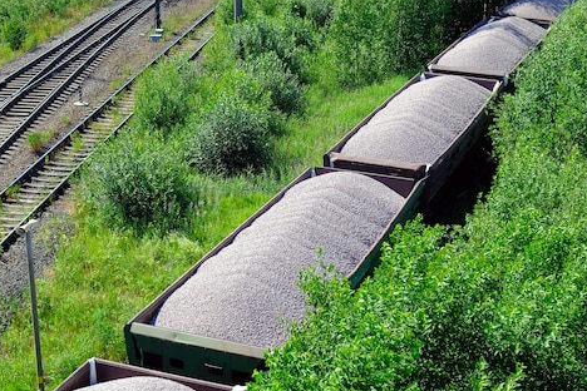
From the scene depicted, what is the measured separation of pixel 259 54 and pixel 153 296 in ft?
39.9

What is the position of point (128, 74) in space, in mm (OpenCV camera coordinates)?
(-5484, -4025, 25612)

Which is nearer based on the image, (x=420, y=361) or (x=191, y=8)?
(x=420, y=361)

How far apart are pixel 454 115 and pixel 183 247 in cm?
643

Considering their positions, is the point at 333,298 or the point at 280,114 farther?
the point at 280,114

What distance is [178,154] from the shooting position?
1938 centimetres

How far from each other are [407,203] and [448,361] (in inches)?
232

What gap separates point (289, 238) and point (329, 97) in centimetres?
1329

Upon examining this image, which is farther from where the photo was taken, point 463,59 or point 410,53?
point 410,53

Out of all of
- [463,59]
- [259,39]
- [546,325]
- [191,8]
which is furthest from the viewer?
[191,8]

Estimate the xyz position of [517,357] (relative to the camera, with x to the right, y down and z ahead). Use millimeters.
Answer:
(2135, 1550, 7572)

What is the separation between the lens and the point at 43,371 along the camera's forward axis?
12.1m

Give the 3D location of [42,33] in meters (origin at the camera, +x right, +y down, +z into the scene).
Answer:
(-9.68, -6.25, 29.47)

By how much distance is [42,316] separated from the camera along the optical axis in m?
13.9

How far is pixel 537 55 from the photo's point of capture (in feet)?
56.0

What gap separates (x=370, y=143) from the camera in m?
15.5

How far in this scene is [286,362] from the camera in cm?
676

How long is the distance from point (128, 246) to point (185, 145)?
15.3 feet

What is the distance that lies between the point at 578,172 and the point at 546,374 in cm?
574

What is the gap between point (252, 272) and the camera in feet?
35.5

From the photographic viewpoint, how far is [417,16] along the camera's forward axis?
25421 mm

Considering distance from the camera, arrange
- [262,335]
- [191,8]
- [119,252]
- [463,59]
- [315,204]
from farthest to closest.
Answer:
[191,8]
[463,59]
[119,252]
[315,204]
[262,335]

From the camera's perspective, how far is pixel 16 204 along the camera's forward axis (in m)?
17.8
